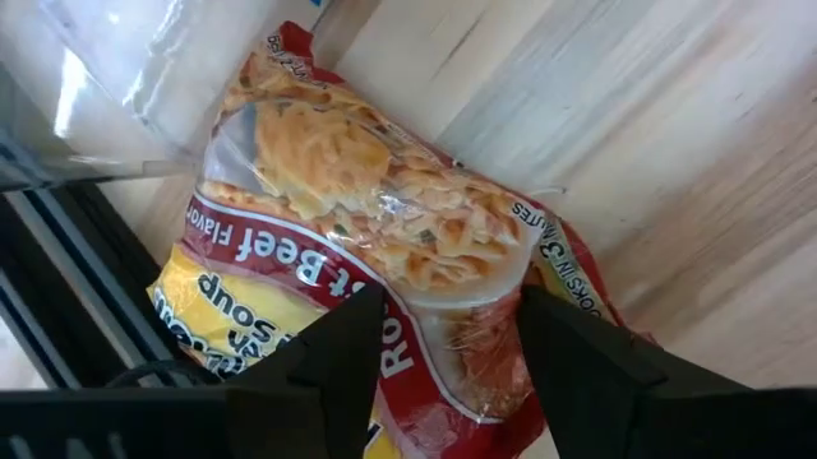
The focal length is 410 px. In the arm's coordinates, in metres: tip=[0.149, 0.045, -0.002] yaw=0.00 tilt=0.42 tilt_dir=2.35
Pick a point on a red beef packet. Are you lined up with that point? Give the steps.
Red beef packet: at (382, 242)
Spot straight below the gripper: (450, 304)
Gap right in the picture ~ -0.012 m
Gap up in the picture ~ 0.017 m
Picture right, in the arm's axes = (cos(yaw), sin(yaw)) = (cos(0.00), sin(0.00)) = (1.000, 0.000)
Picture up, in the arm's axes = (-sin(yaw), cos(yaw)) = (0.000, 1.000)
Move = gap right * picture right + gap up * picture up = -0.012 * (1.000, 0.000) + 0.017 * (0.000, 1.000) = (-0.012, 0.017) m
Goal = tip + move = (0.149, 0.045) + (-0.012, 0.017) = (0.137, 0.062) m
Distance to move = sqrt((-0.012)**2 + 0.017**2) = 0.021 m
Lined up (within 0.02 m)? 0.021 >= 0.02, so no
